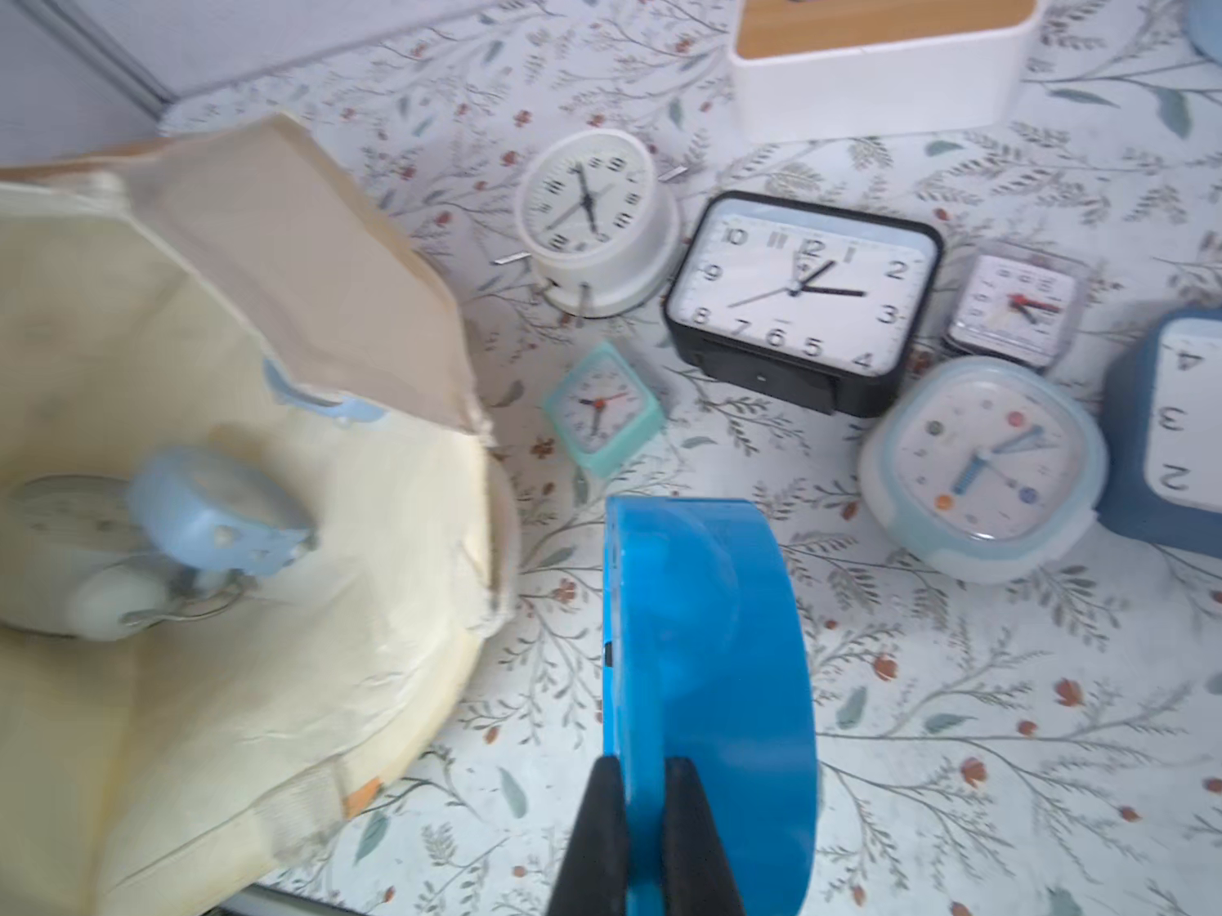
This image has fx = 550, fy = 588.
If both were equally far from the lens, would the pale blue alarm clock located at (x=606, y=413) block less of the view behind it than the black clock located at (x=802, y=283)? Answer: Yes.
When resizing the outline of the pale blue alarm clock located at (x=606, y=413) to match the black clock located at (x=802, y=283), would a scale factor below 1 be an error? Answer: Yes.
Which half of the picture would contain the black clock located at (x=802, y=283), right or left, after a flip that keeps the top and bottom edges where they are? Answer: Left.
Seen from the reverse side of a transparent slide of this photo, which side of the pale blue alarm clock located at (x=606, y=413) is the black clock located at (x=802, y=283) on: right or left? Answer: Left.
